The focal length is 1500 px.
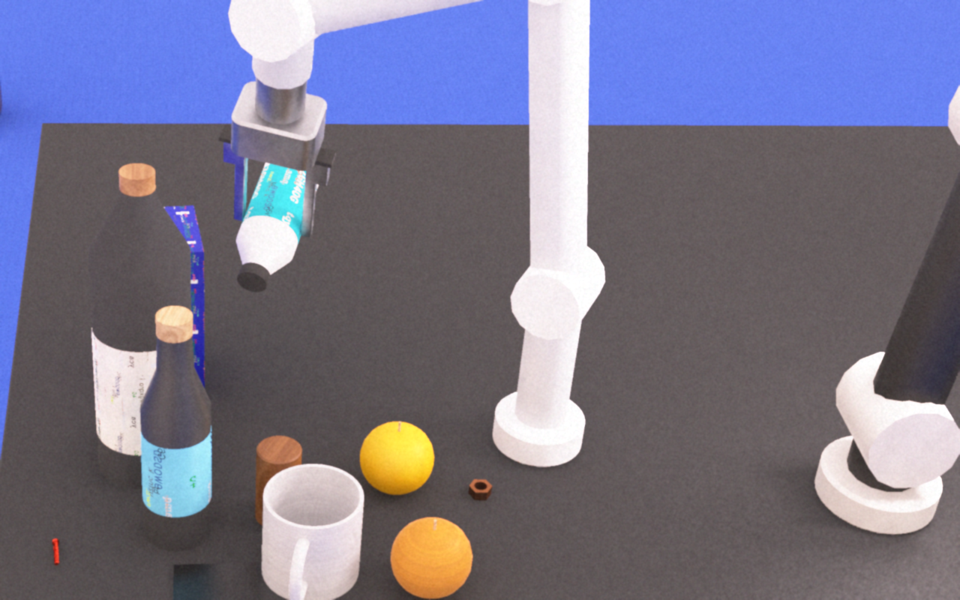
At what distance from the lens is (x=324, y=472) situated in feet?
4.34

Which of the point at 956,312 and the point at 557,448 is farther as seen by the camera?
the point at 557,448

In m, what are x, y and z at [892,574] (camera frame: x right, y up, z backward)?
(0.384, -0.256, -1.399)

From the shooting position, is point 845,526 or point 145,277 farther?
point 845,526

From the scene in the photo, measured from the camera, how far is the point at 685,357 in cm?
167.6

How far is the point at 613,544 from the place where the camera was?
1.40m

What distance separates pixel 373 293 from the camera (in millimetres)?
1728

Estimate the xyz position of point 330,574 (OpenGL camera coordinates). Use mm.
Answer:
(-128, -235, -1285)

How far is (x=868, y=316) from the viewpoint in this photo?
178.9 cm

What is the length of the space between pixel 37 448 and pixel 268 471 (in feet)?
0.84

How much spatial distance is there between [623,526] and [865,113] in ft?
10.95

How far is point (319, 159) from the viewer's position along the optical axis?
1418 mm

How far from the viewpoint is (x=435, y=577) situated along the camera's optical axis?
127.7 centimetres

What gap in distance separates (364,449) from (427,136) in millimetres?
773

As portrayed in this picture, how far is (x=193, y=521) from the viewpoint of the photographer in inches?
52.10

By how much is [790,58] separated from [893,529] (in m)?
3.58

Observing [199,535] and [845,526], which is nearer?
[199,535]

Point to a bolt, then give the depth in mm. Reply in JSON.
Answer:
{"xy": [55, 547], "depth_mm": 1318}
